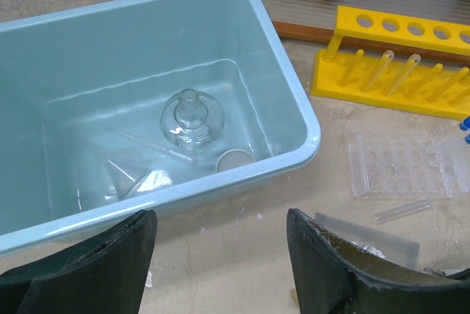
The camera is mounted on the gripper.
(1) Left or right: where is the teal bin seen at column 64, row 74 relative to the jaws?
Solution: left
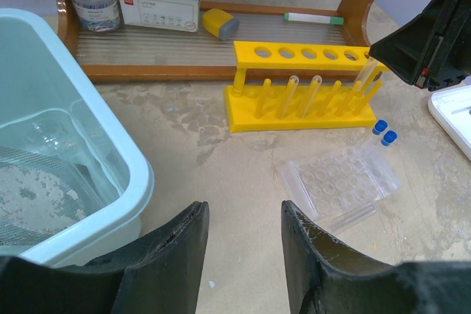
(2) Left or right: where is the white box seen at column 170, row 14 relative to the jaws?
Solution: left
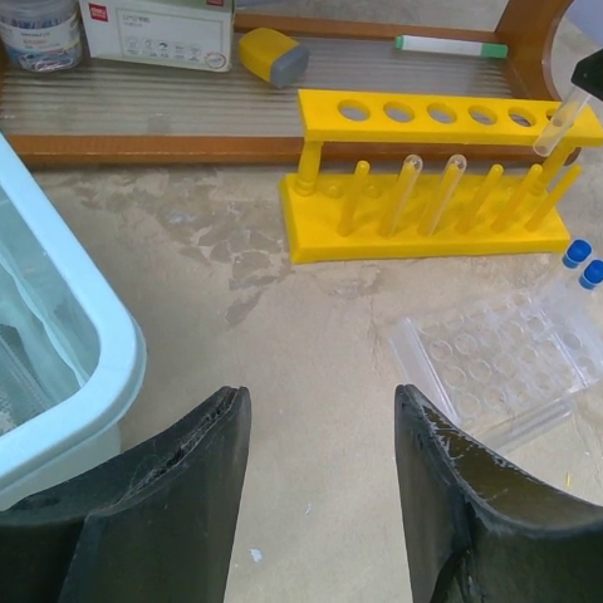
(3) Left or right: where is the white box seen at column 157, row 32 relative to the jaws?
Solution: left
